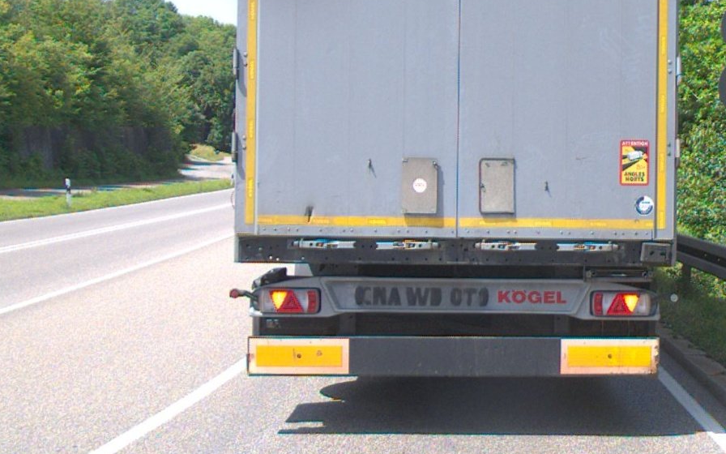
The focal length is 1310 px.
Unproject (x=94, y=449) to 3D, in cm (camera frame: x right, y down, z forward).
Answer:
(-144, 114, 735)

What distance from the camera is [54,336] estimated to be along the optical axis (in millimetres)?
12142

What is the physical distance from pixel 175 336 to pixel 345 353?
4.73 m

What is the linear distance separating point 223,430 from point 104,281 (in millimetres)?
10187

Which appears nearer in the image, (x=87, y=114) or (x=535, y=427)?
(x=535, y=427)

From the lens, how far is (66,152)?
78216 mm

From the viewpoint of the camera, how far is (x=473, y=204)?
7.74 m

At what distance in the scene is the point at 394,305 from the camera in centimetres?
776

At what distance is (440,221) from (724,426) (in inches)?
83.5

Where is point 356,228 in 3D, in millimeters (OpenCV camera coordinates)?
(-32, 5, 7529)

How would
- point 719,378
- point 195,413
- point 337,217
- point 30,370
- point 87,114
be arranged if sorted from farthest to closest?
point 87,114
point 30,370
point 719,378
point 195,413
point 337,217

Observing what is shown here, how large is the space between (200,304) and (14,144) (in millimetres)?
54684

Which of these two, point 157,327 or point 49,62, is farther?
point 49,62

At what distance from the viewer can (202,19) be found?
7397 mm

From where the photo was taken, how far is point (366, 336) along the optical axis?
8.38 meters

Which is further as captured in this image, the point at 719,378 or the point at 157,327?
the point at 157,327

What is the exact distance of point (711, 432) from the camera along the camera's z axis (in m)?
7.62

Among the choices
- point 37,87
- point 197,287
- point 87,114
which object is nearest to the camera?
point 197,287

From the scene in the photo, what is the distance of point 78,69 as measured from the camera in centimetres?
7494

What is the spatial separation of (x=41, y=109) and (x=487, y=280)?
210 feet

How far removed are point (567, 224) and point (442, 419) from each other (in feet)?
4.94

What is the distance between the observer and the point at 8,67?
59.4 metres

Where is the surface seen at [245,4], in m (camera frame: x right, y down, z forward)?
(-0.66, -1.20, 7.46)
